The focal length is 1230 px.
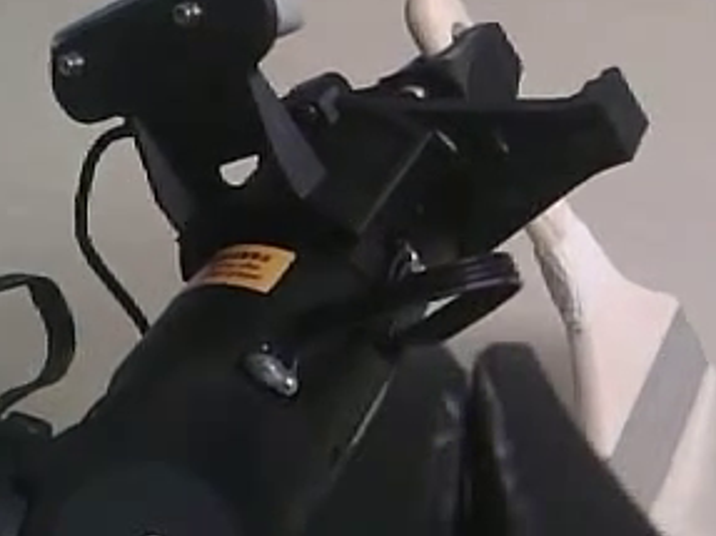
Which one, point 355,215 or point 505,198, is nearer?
point 355,215

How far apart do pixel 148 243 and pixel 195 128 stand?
33.4cm

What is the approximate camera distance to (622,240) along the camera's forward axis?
0.574 meters

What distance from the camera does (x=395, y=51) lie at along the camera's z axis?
74.1cm

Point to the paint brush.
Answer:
(614, 305)

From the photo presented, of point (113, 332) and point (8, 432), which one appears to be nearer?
point (8, 432)

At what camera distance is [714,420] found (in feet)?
1.603

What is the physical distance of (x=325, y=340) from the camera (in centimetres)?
30.2

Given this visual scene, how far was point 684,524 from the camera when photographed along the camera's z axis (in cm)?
46.0

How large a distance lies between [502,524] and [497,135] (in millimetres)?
255

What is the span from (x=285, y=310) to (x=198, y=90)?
7.0 cm

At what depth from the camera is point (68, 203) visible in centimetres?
70.4

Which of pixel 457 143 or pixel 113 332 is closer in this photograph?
pixel 457 143

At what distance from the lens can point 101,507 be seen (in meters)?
0.258

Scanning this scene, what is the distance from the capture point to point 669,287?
21.43 inches

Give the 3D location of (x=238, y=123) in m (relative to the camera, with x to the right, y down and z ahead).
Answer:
(-0.032, -0.039, 0.333)

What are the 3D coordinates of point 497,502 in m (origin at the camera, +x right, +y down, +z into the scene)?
(0.010, 0.017, 0.092)

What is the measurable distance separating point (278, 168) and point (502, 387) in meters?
0.218
